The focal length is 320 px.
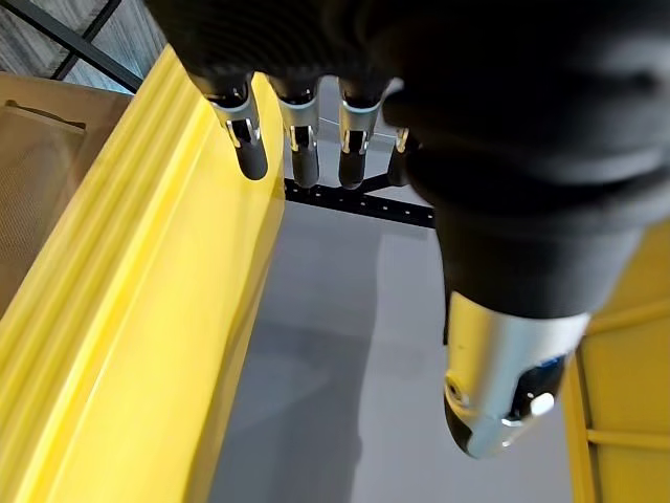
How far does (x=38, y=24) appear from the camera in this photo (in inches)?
19.15

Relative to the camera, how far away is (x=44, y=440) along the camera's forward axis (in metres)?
0.144

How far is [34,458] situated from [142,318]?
8.4cm

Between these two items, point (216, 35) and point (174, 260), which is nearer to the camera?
point (216, 35)

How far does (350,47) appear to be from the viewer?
62mm

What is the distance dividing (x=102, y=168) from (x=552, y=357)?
0.267 meters

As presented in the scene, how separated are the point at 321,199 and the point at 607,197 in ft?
2.327

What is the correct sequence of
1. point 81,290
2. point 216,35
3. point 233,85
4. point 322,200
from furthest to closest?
1. point 322,200
2. point 81,290
3. point 233,85
4. point 216,35

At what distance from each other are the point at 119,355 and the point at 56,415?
0.040 m

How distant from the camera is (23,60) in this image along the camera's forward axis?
2.683ft

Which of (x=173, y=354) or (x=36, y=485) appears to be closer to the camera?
(x=36, y=485)

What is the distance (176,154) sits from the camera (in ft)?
0.754

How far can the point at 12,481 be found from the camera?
13.4 cm

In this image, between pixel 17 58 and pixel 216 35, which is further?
pixel 17 58

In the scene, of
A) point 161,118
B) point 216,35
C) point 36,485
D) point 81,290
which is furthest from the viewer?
point 161,118

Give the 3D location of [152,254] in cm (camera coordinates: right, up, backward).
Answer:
(-12.7, 0.4, -21.1)

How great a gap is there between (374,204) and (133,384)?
630mm

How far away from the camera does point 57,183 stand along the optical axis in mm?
401

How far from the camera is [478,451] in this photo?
9.3 centimetres

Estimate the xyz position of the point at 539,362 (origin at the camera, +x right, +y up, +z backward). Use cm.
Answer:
(4.0, -2.1, -6.5)

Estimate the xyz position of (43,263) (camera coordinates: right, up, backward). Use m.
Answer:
(-0.174, -0.002, -0.184)

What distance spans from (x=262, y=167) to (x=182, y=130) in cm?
11.6

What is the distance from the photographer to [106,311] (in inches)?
7.01
